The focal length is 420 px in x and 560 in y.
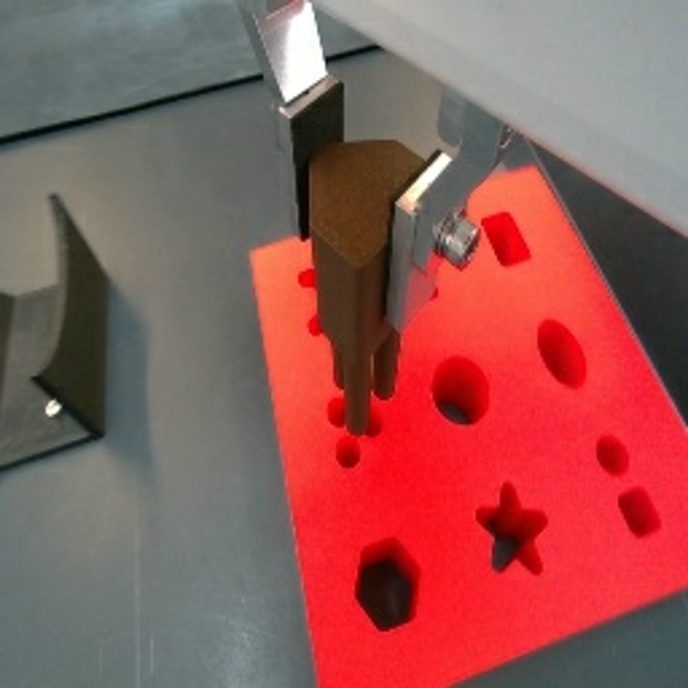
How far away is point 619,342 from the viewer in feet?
0.863

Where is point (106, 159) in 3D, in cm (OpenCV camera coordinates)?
(-23.8, -14.3, 43.1)

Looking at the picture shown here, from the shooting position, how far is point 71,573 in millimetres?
272

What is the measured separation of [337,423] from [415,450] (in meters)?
0.053

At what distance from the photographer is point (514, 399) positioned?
25.2 cm

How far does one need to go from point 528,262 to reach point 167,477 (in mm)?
277

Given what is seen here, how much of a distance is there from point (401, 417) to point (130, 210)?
308 mm

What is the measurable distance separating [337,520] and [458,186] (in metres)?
0.164

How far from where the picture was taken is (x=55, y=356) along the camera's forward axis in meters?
0.265

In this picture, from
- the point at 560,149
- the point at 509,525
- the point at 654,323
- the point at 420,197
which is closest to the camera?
the point at 560,149

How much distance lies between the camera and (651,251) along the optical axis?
1.060 ft

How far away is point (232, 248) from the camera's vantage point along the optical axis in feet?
1.230

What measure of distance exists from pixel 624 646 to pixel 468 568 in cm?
11.1

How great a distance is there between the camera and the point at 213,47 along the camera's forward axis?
45.5cm

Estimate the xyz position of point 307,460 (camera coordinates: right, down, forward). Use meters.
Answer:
(-0.017, 0.051, 0.243)

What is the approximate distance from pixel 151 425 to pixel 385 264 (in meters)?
0.250

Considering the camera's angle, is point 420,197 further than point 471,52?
Yes

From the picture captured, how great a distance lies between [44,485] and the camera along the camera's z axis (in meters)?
0.297

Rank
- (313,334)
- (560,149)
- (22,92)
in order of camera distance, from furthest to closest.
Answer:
(22,92), (313,334), (560,149)

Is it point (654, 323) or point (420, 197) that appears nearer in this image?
point (420, 197)

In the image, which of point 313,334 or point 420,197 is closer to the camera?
point 420,197

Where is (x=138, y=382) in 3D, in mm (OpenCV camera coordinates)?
(-155, 23, 326)

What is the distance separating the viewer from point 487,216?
31.0 centimetres
